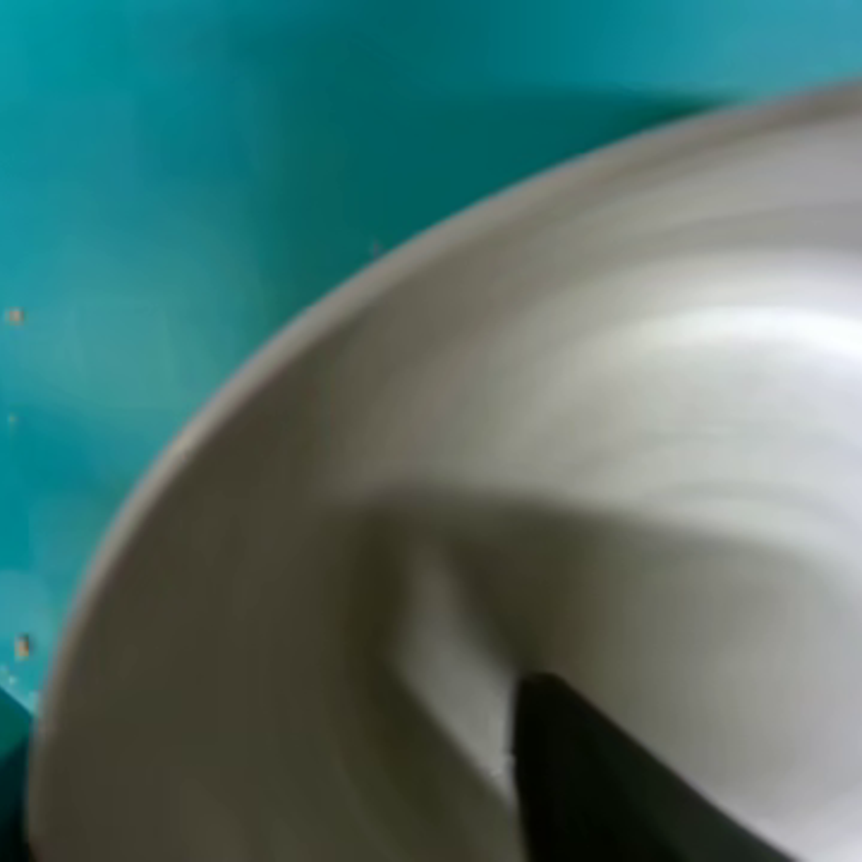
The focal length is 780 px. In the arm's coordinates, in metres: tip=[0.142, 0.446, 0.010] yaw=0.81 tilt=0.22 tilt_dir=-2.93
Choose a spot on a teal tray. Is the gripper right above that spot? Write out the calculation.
Teal tray: at (82, 178)
Spot straight below the gripper: (327, 710)
Gap right in the image ≈ -0.033 m
Gap up in the image ≈ 0.062 m
Image right, in the arm's axes = (cos(yaw), sin(yaw)) = (cos(0.81), sin(0.81)) = (0.689, 0.724)
Image up, in the arm's axes = (-sin(yaw), cos(yaw)) = (-0.724, 0.689)
Move = gap right × image right + gap up × image up = -0.033 × (0.689, 0.724) + 0.062 × (-0.724, 0.689) = (-0.068, 0.019) m
New position = tip + move = (0.142, 0.446) + (-0.068, 0.019) = (0.074, 0.465) m
Length of the move = √((-0.068)² + 0.019²) = 0.071 m
Lined up (within 0.02 m)? 0.071 ≥ 0.02, so no
